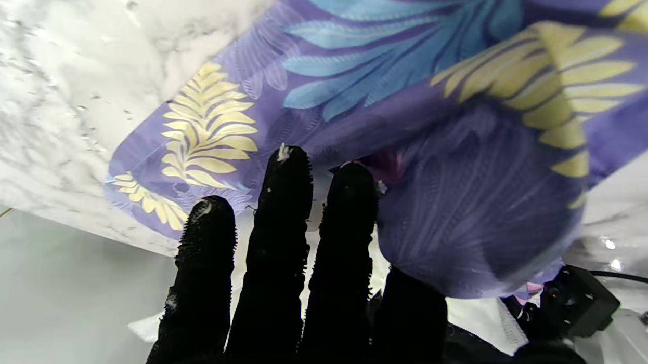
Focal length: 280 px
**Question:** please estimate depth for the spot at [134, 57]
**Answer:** 13.7 cm

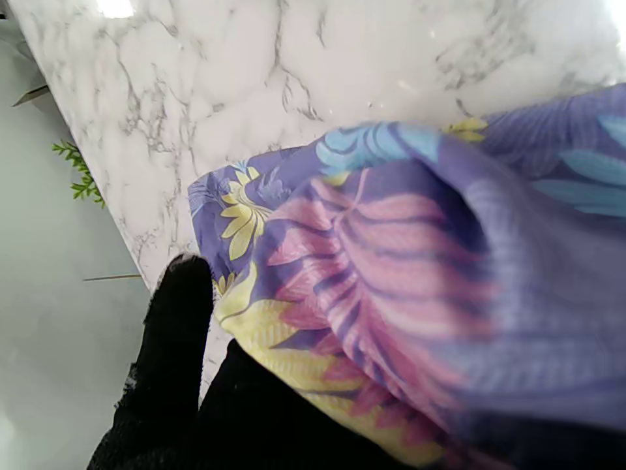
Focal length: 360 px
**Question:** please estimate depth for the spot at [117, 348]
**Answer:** 60.2 cm

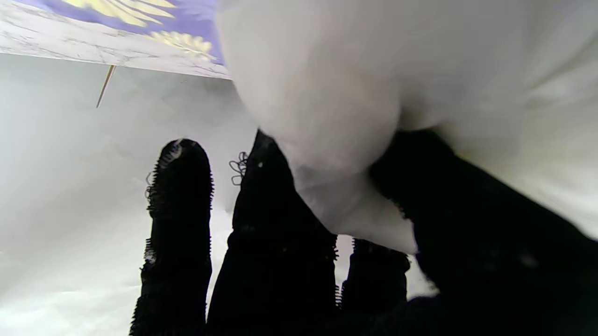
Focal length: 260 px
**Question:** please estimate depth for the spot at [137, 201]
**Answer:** 47.9 cm

